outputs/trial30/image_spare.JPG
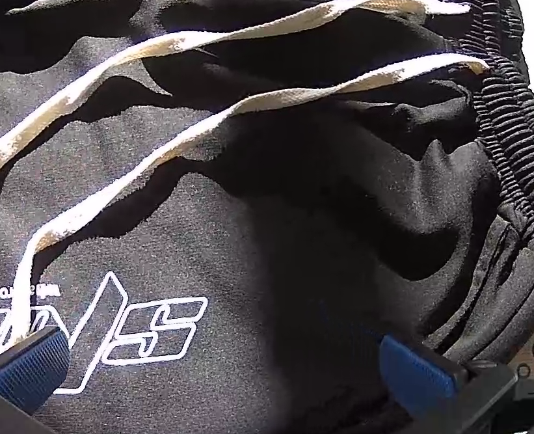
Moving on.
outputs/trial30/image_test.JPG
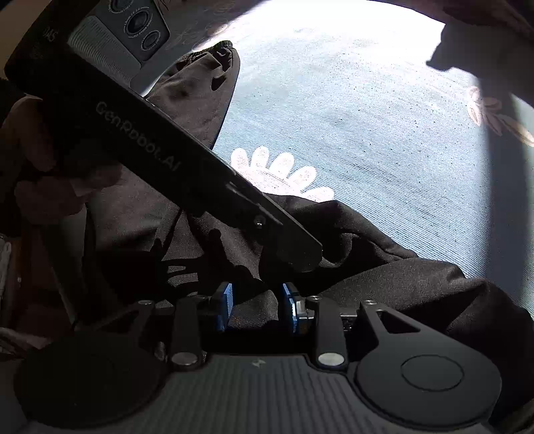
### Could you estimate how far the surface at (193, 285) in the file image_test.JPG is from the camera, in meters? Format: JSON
{"answer_m": 0.174}

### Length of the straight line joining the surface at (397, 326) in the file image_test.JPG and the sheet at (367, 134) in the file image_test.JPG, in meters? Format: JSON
{"answer_m": 0.182}

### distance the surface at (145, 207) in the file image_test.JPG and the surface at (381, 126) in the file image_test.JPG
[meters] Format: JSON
{"answer_m": 0.248}

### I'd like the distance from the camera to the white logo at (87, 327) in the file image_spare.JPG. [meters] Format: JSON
{"answer_m": 0.181}

